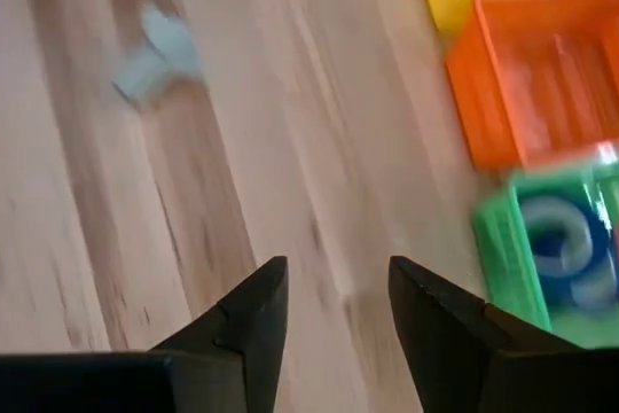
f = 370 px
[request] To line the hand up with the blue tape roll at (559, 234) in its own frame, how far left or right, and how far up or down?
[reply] The gripper should go 14.9 cm to the right and 4.3 cm down.
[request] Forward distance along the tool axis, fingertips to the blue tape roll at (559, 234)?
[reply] About 11.8 cm, forward only.
